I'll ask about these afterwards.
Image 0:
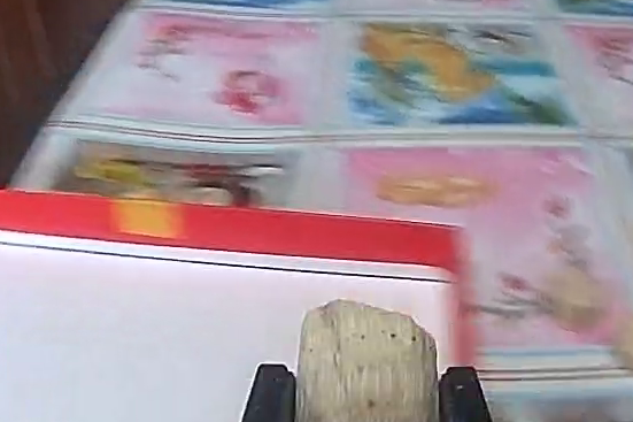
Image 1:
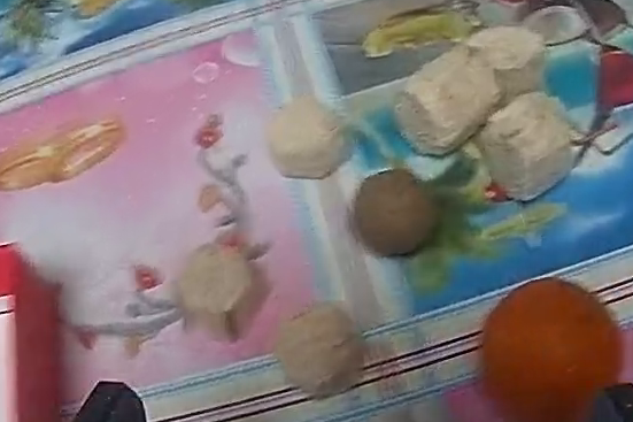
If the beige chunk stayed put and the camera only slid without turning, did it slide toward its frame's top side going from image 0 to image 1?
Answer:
no
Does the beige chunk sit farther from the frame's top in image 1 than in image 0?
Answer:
no
